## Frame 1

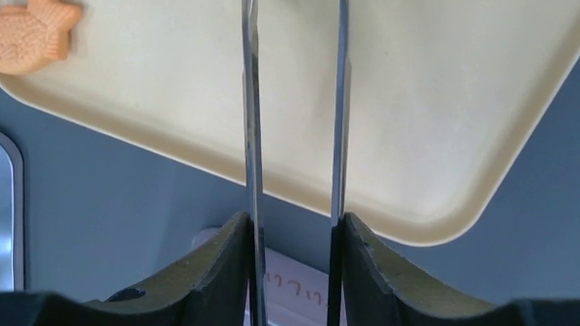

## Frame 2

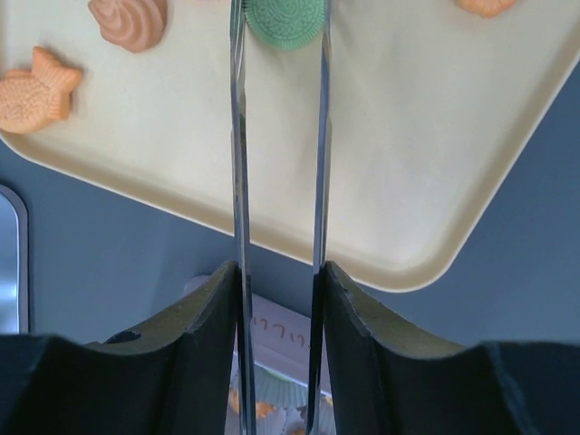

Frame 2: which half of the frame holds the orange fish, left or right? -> Left.
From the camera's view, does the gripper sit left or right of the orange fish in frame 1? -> Right.
